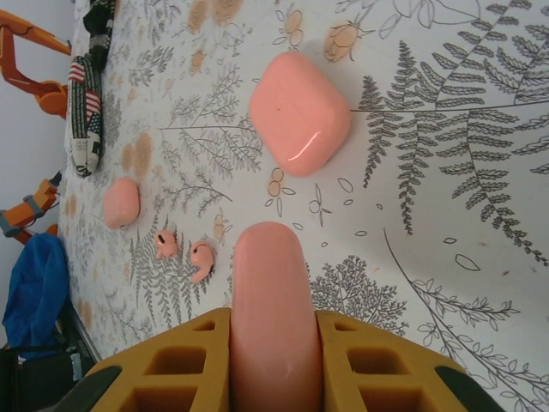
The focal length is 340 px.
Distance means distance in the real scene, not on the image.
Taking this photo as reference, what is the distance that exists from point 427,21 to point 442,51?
0.015 metres

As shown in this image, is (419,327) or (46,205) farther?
(46,205)

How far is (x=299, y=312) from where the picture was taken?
3.10 inches

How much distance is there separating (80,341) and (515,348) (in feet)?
1.737

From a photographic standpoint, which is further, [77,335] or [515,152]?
[77,335]

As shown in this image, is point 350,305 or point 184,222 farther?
point 184,222

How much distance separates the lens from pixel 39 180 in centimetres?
65.3

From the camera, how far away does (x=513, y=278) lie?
0.108 metres

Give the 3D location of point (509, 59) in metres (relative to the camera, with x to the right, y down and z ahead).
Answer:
(0.077, -0.048, 0.110)

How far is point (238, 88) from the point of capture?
0.722ft

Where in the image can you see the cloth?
(39,287)

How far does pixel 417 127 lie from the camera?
0.435 feet

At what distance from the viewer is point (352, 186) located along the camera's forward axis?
0.504ft

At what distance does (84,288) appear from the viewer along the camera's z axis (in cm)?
47.4

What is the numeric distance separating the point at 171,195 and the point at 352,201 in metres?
0.181

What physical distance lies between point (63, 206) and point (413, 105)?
62.6 cm

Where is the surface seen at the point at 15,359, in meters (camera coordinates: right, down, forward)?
(-0.316, 0.187, 0.407)

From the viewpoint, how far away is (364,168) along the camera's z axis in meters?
0.150
